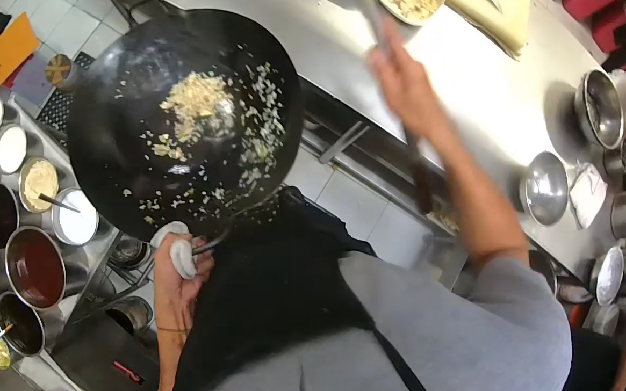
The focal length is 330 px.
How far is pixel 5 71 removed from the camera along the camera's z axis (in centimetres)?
87.4

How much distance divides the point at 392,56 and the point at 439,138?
0.369ft

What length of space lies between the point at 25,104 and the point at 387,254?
194.5 centimetres

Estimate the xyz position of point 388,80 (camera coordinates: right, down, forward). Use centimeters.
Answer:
(9.1, -12.9, 36.2)

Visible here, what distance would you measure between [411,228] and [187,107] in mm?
1109

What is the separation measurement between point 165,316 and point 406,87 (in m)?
0.434

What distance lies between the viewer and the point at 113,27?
127.8cm

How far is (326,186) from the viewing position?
57.19 inches

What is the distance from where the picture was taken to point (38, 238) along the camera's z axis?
0.531 meters

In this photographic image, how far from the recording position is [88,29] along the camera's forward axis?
4.140 feet

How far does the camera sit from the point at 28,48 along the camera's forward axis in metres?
0.891

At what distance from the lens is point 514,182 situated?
25.11 inches

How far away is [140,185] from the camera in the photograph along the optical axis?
53.7 cm

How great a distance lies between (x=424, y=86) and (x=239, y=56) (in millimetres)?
388

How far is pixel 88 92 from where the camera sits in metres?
0.511

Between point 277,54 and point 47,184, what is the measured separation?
535 mm

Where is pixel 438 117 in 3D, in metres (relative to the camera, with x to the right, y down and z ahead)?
(0.149, -0.086, 0.363)

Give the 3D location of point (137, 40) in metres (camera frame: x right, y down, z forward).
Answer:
(-0.340, -0.297, 0.529)
